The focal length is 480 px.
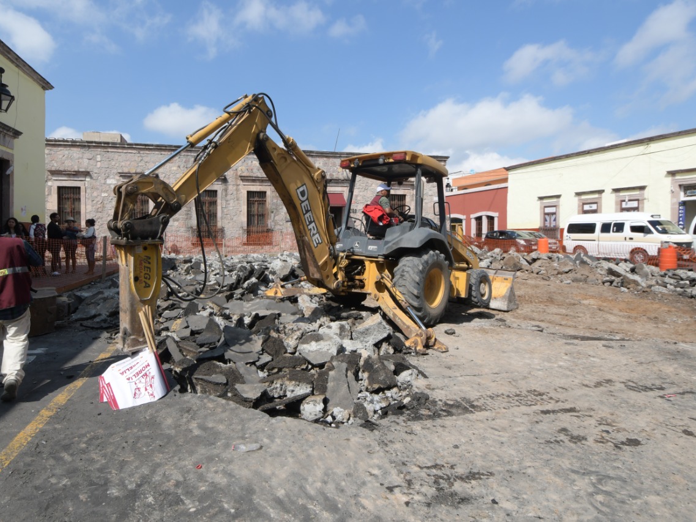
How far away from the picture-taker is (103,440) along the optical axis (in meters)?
3.39

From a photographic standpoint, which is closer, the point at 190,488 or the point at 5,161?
the point at 190,488

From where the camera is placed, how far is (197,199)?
4.72 metres

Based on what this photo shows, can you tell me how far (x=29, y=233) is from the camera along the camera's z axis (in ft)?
39.6

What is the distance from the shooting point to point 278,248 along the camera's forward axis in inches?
891

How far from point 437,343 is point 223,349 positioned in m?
2.61

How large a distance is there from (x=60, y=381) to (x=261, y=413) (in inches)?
88.1

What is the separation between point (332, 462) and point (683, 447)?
2.60m

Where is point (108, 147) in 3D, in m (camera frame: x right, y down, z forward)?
(-10.66, -5.07, 21.29)

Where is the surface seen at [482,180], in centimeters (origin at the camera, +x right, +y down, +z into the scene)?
(1033, -624, 3751)

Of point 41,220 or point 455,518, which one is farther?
point 41,220

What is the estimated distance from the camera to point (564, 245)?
21519 mm

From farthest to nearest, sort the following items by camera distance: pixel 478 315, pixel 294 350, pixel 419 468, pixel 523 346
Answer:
pixel 478 315 > pixel 523 346 > pixel 294 350 > pixel 419 468

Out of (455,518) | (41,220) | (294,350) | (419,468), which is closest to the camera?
(455,518)

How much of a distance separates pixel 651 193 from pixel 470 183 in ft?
49.3

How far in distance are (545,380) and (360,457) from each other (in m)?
2.61

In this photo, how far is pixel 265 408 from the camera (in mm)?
4014

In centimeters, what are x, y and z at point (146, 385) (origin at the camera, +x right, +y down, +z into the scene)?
(-169, 105, 402)

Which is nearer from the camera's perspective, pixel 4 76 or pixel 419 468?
pixel 419 468

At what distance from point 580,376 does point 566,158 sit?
82.5 ft

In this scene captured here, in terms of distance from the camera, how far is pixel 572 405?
14.4 ft

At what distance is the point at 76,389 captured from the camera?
174 inches

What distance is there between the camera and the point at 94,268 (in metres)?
12.5
